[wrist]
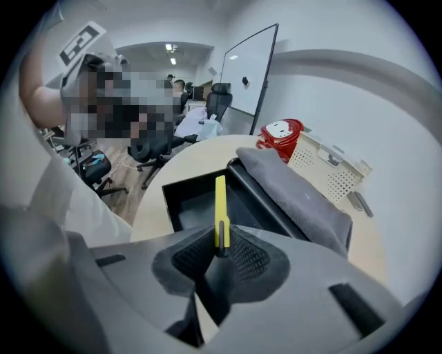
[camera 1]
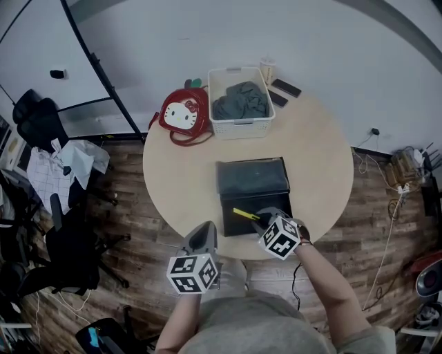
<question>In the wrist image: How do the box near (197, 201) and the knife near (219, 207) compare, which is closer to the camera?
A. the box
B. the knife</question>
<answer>B</answer>
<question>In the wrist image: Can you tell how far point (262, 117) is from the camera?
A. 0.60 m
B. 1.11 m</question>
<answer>B</answer>
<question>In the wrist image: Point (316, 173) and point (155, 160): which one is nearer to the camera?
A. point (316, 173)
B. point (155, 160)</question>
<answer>A</answer>
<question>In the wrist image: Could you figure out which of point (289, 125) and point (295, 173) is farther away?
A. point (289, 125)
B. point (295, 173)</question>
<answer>A</answer>
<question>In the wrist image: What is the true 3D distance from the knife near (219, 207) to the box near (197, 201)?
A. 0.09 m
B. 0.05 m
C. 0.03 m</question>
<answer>A</answer>
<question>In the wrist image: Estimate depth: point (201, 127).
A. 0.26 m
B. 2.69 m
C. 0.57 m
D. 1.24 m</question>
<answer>D</answer>
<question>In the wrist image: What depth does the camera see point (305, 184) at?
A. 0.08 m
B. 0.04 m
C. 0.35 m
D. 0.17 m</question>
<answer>D</answer>
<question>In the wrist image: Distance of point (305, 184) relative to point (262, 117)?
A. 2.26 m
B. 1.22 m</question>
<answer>B</answer>
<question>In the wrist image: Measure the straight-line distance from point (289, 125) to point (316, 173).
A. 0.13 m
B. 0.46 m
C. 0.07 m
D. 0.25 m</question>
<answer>D</answer>
